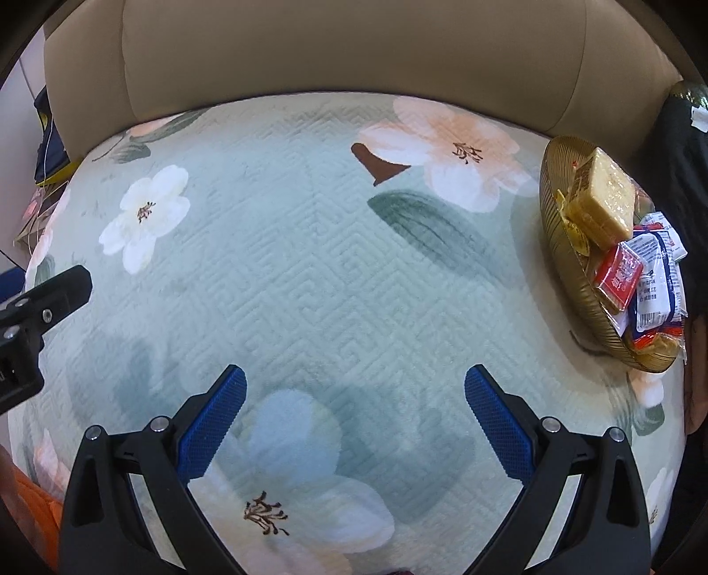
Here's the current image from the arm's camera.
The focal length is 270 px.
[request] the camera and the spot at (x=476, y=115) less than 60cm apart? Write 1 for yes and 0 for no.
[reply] 1
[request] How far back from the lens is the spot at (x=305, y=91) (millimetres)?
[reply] 289
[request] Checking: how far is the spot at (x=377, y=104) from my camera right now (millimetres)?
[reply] 277
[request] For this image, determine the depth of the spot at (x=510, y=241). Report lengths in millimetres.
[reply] 223
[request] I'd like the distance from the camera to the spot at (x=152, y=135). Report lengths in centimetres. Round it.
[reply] 28
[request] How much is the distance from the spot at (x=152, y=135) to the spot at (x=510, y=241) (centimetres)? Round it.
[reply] 49
